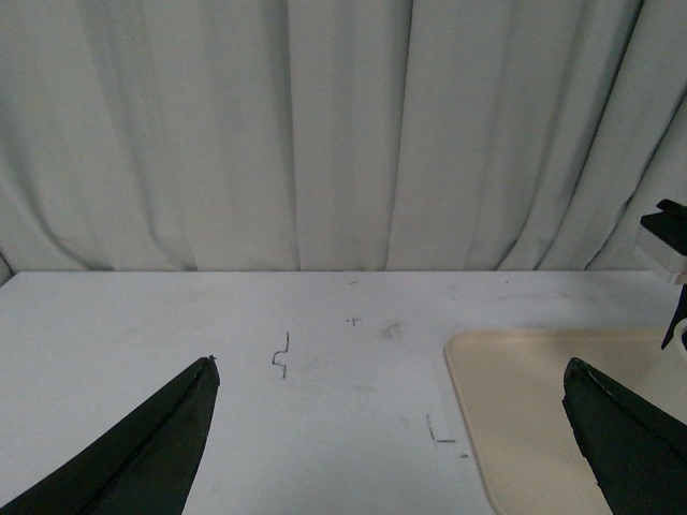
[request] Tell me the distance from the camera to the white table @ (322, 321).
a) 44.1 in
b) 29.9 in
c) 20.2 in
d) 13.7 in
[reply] c)
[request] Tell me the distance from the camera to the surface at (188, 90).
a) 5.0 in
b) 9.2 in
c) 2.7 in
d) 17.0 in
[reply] d)
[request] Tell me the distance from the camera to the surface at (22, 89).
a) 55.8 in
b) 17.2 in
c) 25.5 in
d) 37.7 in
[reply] b)
